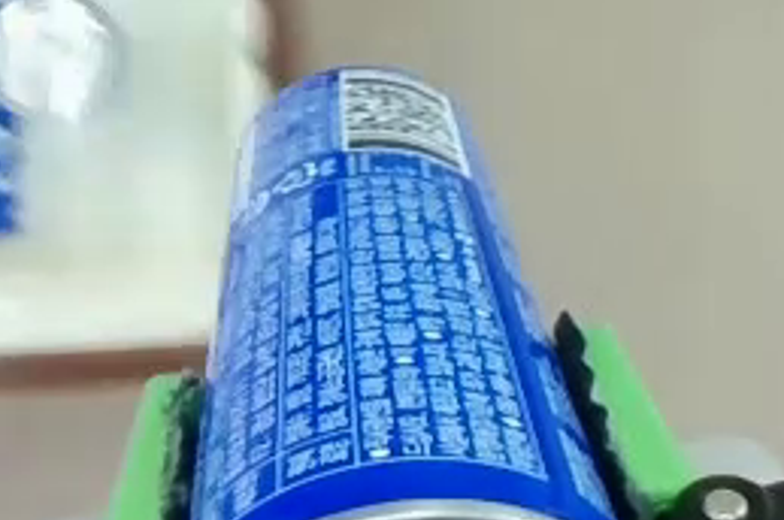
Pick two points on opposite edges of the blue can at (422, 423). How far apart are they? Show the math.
True size ≈ 4.5 cm
Endpoints: (201, 423), (582, 423)
Size in pixels = 582 - 201 = 381 px
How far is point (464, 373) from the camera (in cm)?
12.1
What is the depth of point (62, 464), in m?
0.52
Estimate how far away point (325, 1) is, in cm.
55.0
